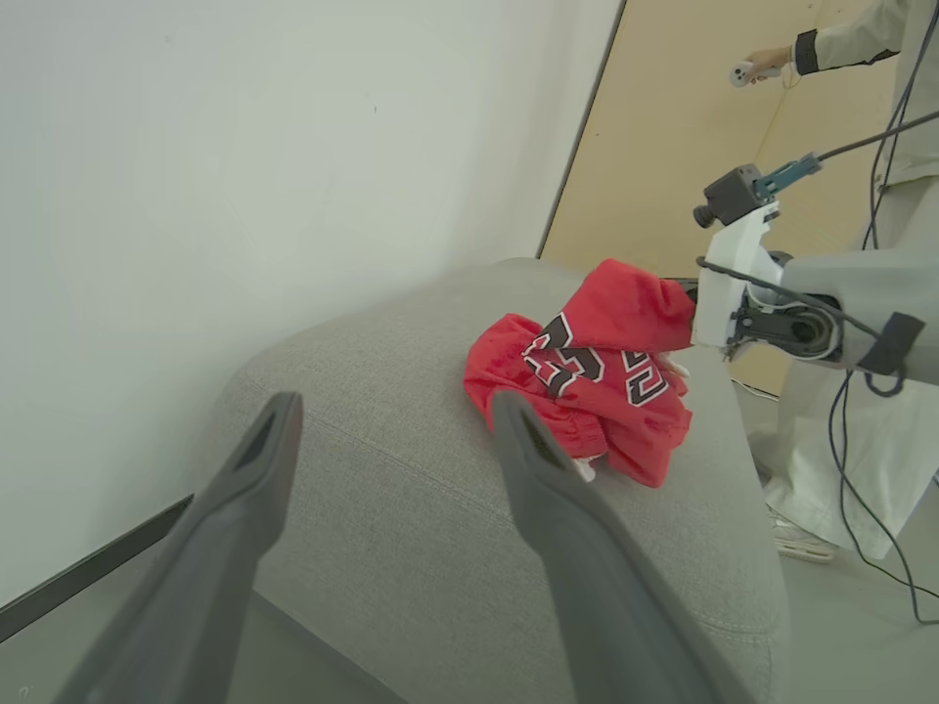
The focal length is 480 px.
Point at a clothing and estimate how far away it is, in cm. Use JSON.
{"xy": [596, 379], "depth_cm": 35.7}
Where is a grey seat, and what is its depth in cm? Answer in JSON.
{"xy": [400, 568], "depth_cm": 37.9}
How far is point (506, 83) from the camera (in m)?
1.01
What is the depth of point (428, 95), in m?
0.77
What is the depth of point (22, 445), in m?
0.43
